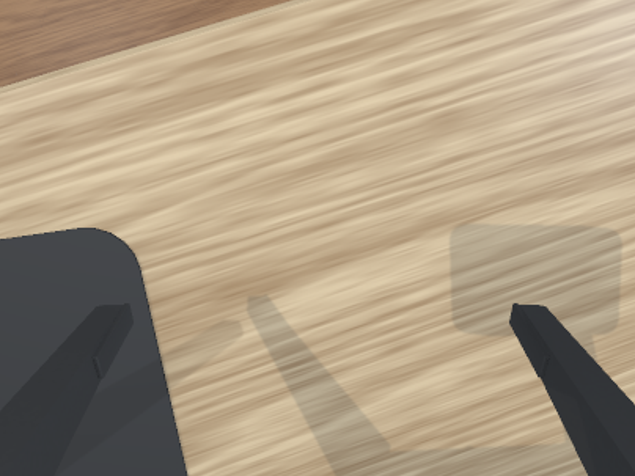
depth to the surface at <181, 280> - 6.5 in.
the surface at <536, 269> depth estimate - 7.0 in.
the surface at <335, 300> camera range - 6.8 in.
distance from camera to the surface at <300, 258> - 6.6 in.
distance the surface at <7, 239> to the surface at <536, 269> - 6.9 in.
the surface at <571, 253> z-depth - 7.0 in.
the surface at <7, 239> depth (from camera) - 6.1 in.
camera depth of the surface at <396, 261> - 6.8 in.
